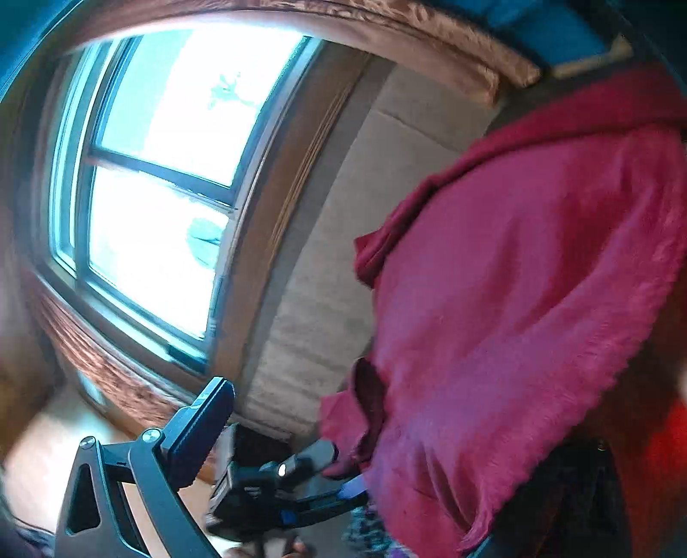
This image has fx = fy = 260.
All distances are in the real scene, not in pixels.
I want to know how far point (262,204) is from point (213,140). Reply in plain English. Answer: 30.6 cm or so.
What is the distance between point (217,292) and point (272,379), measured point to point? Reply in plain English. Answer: Around 38.9 cm, point to point.
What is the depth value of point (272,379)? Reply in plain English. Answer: That's 96.3 cm.
